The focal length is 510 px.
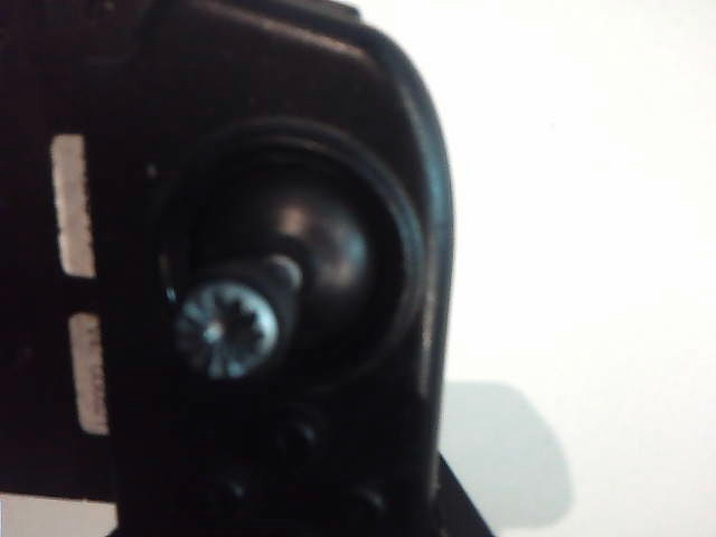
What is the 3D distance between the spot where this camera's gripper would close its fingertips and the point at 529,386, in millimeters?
46

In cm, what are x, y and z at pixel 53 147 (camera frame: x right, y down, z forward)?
(-3.9, -1.5, 6.4)

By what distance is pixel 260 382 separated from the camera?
0.060 m

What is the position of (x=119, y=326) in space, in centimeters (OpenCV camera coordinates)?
(-3.1, 0.7, 6.4)

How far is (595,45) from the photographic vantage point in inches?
3.22

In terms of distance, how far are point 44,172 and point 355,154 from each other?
0.043 meters

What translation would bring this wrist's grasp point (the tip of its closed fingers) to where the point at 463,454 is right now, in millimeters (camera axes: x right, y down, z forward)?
(31, 5, 18)

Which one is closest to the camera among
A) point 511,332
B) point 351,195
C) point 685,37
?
point 351,195

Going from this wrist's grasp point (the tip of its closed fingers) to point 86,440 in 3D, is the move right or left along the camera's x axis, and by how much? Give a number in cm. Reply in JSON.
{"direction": "left", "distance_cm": 3.3}

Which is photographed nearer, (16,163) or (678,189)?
(16,163)

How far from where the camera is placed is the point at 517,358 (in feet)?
0.339

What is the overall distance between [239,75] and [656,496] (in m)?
0.120

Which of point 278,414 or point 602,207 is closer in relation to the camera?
point 278,414

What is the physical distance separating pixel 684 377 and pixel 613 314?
2.1 centimetres

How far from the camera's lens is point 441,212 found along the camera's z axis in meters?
0.056

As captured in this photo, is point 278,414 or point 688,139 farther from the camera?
point 688,139

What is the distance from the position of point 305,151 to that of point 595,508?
0.354 ft

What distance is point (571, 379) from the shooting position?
10.4 cm

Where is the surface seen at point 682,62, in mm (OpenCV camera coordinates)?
(51, -33, 81)

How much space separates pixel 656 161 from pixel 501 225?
1.07 inches

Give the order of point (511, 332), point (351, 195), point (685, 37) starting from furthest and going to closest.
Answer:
point (511, 332)
point (685, 37)
point (351, 195)

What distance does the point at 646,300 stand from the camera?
0.096 m

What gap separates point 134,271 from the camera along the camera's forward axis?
61 millimetres

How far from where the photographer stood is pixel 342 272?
56mm

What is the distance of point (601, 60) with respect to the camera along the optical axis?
0.082m
